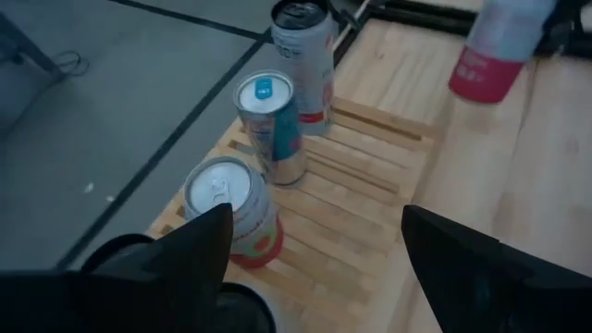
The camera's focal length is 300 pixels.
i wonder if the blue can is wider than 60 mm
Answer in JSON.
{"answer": false}
